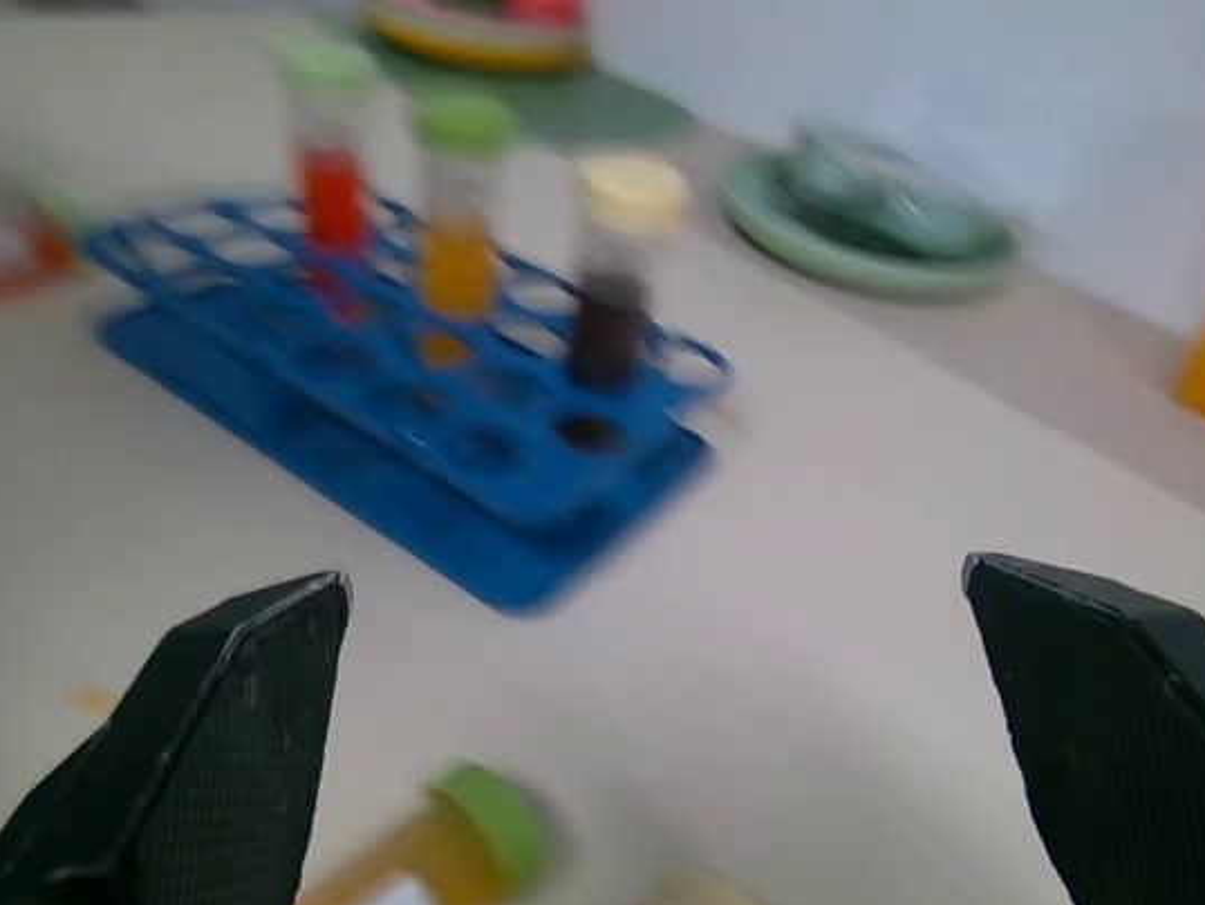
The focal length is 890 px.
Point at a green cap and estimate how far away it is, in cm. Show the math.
Location: (489, 800)
Endpoints: (454, 768), (545, 870)
Apparent size = sqrt((545 - 454)^2 + (870 - 768)^2) = 137 px
Actual size: about 3.3 cm
Depth = focal length * actual size / apparent size = 890 * 3.3 / 137 = 21.4 cm
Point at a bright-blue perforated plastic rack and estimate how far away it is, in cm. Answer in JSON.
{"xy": [498, 469], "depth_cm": 29.5}
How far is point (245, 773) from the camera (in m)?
0.072
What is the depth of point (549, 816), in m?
0.241
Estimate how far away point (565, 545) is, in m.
0.317
